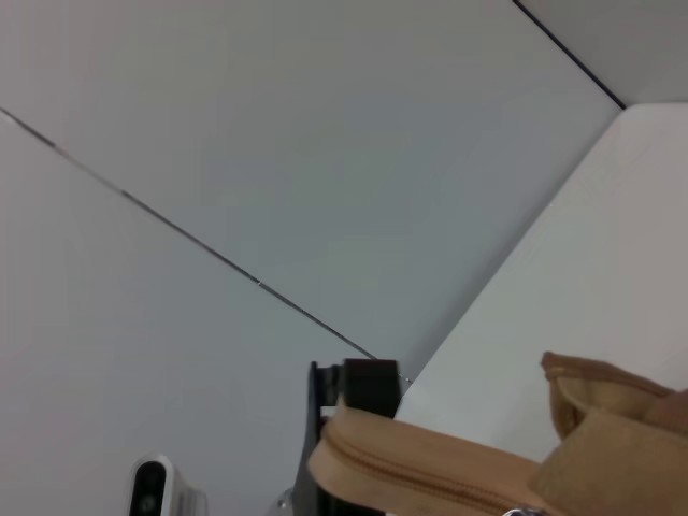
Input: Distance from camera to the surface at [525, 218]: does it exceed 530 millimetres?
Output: Yes
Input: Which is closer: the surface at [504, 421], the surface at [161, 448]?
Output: The surface at [504, 421]
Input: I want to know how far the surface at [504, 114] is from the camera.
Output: 728 millimetres
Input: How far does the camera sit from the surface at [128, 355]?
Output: 705 millimetres
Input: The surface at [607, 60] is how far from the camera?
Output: 666 millimetres
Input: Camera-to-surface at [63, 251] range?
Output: 664 millimetres
